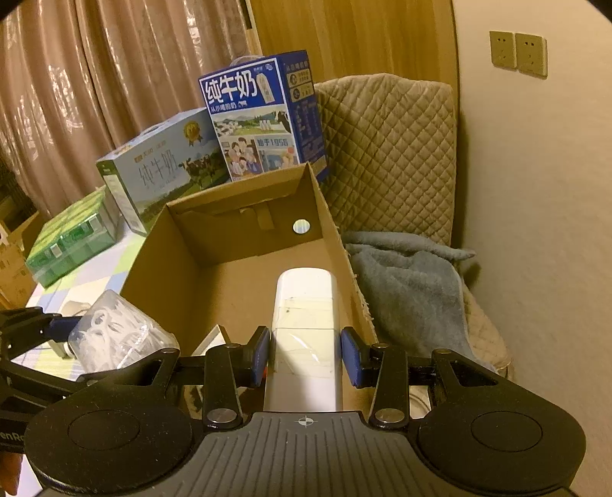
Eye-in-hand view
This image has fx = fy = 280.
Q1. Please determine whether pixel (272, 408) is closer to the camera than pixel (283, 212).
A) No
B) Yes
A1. B) Yes

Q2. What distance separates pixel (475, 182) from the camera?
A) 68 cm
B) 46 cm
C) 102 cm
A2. A) 68 cm

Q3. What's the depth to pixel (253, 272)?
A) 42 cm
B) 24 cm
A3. A) 42 cm

